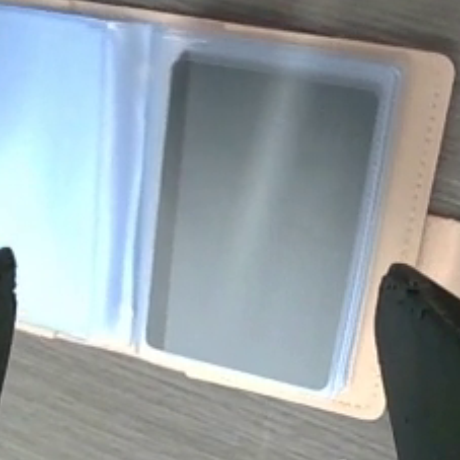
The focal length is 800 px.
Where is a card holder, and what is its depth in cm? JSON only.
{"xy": [205, 189], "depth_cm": 21.5}
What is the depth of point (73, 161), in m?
0.225
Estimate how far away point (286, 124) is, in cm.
20.4
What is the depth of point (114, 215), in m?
0.226
